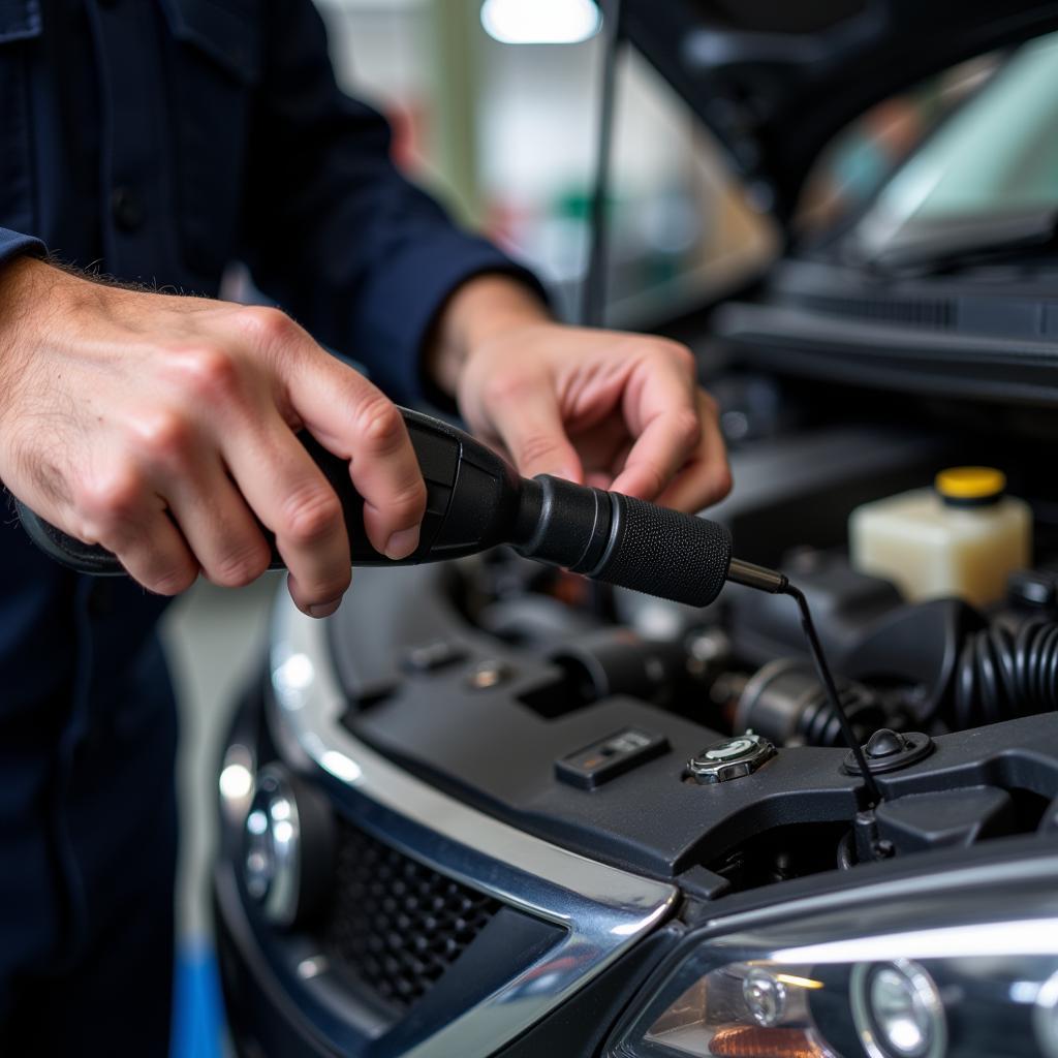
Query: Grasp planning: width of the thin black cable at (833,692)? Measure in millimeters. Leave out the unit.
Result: 4
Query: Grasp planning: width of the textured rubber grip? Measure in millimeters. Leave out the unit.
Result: 33
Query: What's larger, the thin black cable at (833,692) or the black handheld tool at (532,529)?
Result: black handheld tool
